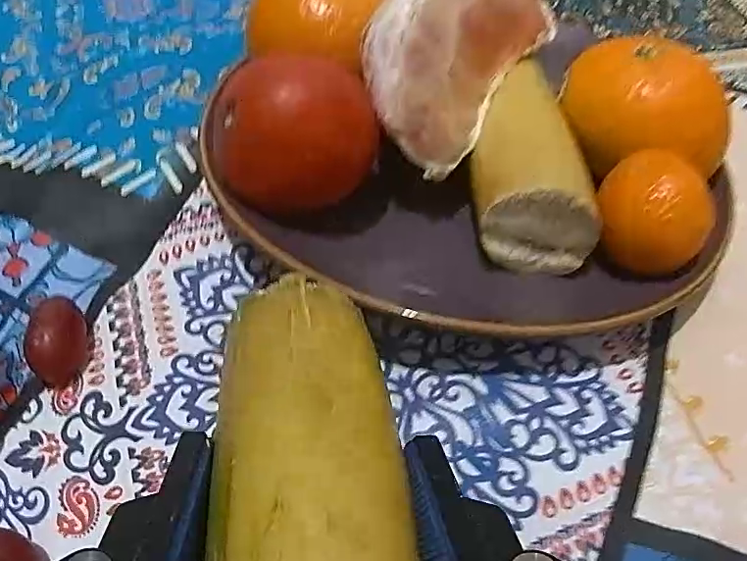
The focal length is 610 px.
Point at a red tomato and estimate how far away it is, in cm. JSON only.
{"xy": [291, 132], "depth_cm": 15.9}
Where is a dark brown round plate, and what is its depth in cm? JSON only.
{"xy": [400, 247], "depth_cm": 18.3}
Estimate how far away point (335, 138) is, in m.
0.160
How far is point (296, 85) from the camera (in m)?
0.160
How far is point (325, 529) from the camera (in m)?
0.086
